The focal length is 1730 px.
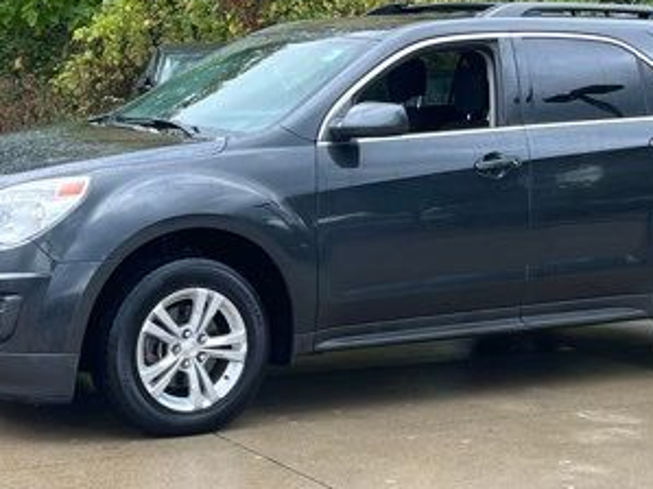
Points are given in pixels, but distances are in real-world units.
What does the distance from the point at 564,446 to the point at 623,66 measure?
235cm

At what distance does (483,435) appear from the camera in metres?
7.70

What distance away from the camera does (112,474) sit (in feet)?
22.8

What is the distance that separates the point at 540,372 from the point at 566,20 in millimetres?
1867

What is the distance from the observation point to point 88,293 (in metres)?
7.34

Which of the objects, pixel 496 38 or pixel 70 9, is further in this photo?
pixel 70 9

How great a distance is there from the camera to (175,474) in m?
6.97

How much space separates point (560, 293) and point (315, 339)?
139cm

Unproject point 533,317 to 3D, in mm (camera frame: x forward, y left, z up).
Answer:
(8538, -1024, -361)

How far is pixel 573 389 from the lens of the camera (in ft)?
28.8

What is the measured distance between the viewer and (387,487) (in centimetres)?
681

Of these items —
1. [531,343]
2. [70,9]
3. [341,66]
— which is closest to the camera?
[341,66]

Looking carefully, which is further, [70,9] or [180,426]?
[70,9]

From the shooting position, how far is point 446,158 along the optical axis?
8.23 metres

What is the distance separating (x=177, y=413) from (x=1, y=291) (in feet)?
3.08

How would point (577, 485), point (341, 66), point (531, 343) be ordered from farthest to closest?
point (531, 343) > point (341, 66) > point (577, 485)

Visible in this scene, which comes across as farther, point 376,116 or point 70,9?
point 70,9

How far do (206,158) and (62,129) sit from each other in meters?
1.16

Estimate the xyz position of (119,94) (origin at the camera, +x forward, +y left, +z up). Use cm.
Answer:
(2531, 303, 219)

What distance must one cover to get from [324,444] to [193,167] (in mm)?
1342

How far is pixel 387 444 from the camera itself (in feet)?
24.8

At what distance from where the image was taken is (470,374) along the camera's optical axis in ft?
30.0

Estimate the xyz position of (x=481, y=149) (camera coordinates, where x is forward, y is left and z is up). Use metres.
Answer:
(8.34, -0.75, 0.46)
